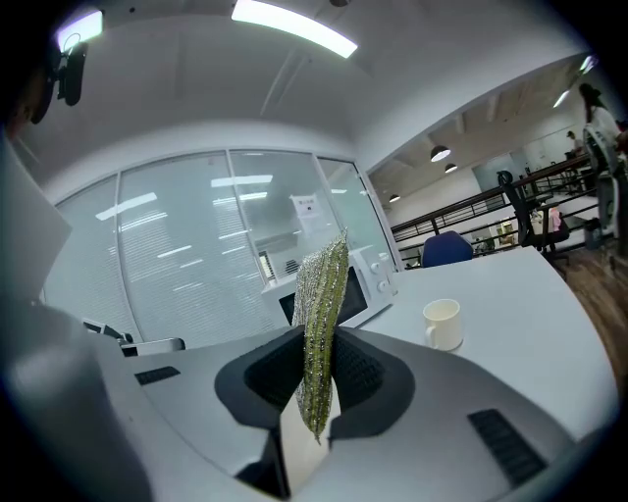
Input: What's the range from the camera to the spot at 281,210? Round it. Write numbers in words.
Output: One hundred forty centimetres.
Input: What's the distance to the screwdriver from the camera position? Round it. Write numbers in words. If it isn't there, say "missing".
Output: missing
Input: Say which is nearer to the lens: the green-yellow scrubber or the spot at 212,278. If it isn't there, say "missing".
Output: The green-yellow scrubber.
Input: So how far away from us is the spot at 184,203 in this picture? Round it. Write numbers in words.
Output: Ninety-four centimetres.
